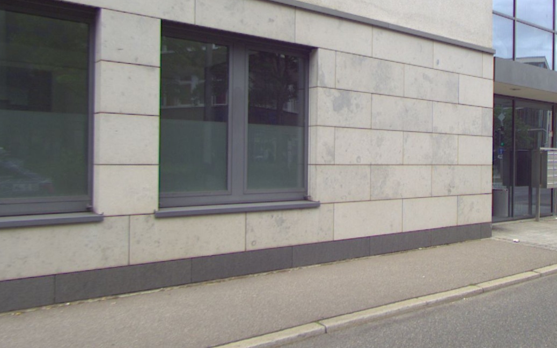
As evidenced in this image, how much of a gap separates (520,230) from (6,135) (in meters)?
8.49

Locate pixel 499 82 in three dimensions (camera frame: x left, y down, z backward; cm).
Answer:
(-427, -169, -979)

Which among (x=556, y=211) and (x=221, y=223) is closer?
(x=221, y=223)

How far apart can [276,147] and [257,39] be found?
134cm

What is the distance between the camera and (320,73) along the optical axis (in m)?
7.02

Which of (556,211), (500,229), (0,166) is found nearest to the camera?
(0,166)

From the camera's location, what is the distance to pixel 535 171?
38.0 ft

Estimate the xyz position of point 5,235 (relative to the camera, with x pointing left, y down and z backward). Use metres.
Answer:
(2.40, 0.52, -5.17)

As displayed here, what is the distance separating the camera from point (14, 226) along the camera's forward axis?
520cm

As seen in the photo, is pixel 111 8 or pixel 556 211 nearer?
pixel 111 8

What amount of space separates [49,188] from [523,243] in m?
6.91

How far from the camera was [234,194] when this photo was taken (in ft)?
21.7

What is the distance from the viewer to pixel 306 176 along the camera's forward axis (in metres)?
7.18

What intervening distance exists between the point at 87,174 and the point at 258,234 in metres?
2.01

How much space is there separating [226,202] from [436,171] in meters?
3.67

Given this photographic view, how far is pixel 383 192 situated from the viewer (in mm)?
7690

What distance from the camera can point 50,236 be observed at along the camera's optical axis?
535 cm

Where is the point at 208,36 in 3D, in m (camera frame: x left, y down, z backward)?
(0.80, -1.55, -6.34)

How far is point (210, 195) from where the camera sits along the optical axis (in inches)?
253

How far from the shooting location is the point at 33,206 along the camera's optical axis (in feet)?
17.9

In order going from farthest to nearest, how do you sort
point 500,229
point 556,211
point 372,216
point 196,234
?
point 556,211 > point 500,229 > point 372,216 > point 196,234

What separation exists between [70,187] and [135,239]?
2.62 feet
